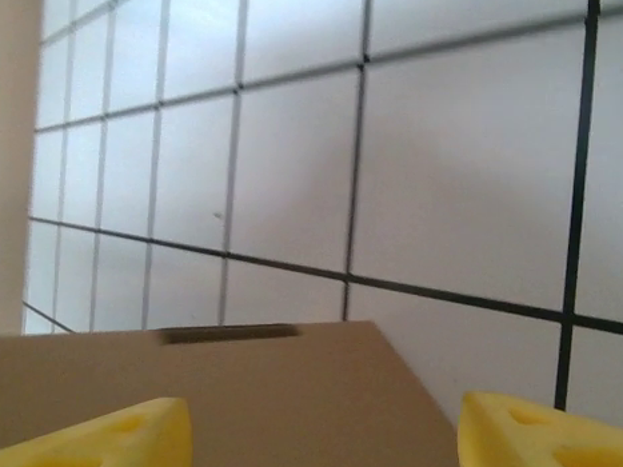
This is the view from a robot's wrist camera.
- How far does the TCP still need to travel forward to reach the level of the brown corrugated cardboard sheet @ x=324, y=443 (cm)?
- Approx. 4.9 cm
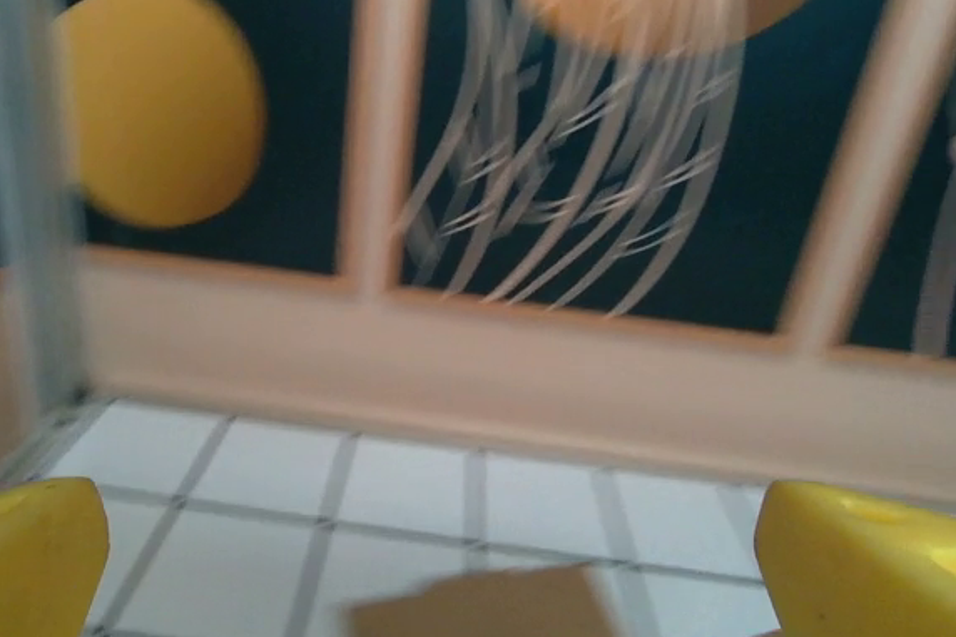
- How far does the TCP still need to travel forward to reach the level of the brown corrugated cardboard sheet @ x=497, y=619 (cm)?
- Approx. 18.2 cm
